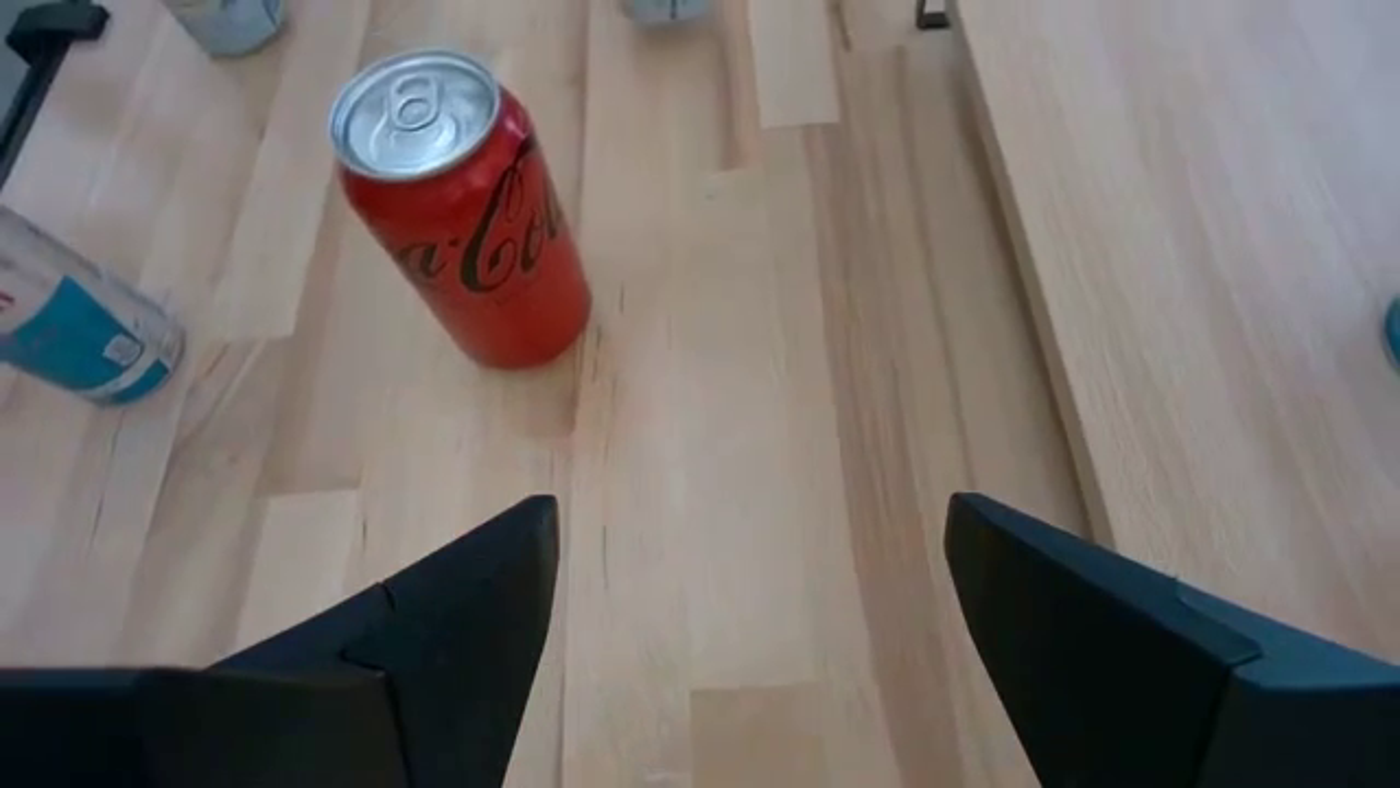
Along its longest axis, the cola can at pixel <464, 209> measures 128 mm.
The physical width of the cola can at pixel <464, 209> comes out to 60 mm.
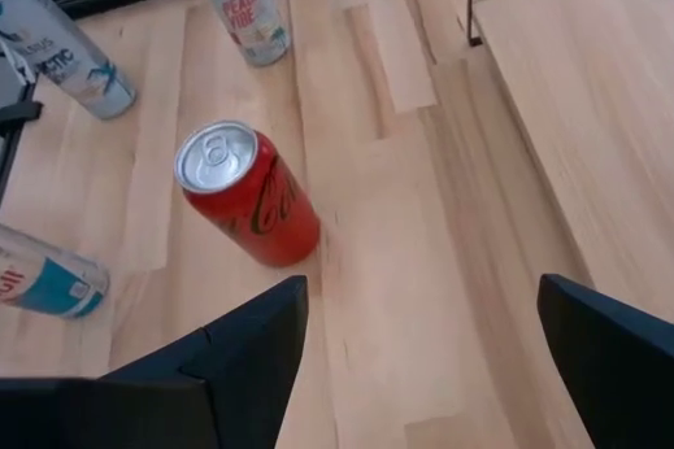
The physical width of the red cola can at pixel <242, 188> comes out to 59 mm.
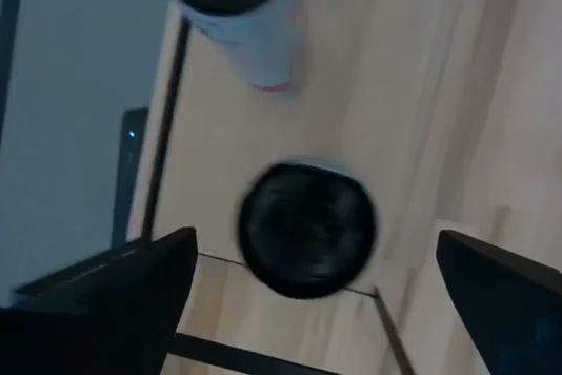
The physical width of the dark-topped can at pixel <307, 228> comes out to 52 mm.
